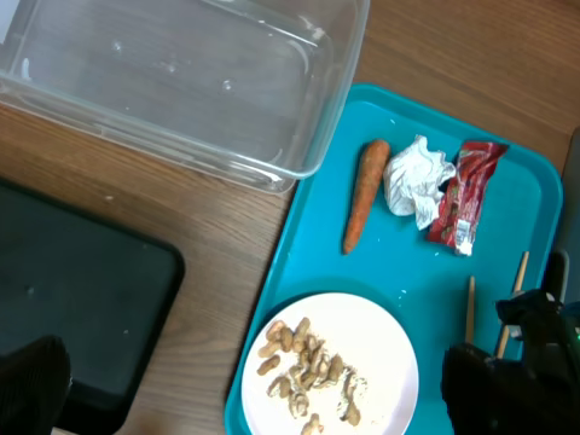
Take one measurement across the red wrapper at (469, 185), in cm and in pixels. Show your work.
Actual span ≈ 12.3 cm
Edges: (448, 246), (484, 143)
Span in pixels = sqrt((484 - 448)^2 + (246 - 143)^2) = 109 px
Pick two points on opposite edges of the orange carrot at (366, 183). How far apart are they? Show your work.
Actual span ≈ 12.4 cm
Edges: (345, 254), (379, 141)
Span in pixels = sqrt((379 - 345)^2 + (254 - 141)^2) = 118 px
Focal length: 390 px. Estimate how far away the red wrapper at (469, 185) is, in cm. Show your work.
Depth = focal length * actual span / span in pixels = 390 * 12.3 / 109 = 44.0 cm
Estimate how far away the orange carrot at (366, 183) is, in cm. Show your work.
Depth = focal length * actual span / span in pixels = 390 * 12.4 / 118 = 41.0 cm
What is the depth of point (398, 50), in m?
0.452
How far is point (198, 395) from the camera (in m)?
0.400
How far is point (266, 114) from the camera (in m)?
0.420
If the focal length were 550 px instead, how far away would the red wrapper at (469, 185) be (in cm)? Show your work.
Depth = focal length * actual span / span in pixels = 550 * 12.3 / 109 = 62.1 cm
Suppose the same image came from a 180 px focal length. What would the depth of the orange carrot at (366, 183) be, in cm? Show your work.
Depth = focal length * actual span / span in pixels = 180 * 12.4 / 118 = 18.9 cm
